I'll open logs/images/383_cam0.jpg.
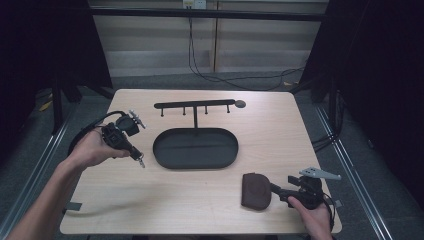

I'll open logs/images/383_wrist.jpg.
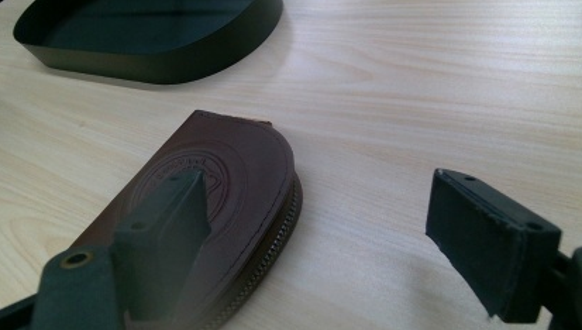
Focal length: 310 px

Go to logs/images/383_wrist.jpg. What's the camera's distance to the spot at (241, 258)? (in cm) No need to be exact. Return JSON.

{"value_cm": 12}

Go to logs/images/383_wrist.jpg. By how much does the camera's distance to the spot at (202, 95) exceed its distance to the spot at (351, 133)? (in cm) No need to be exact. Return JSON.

{"value_cm": 5}

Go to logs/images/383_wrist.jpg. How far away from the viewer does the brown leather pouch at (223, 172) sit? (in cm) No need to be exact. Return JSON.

{"value_cm": 15}

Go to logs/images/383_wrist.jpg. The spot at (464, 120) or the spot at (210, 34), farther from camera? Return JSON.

{"value": "spot at (210, 34)"}

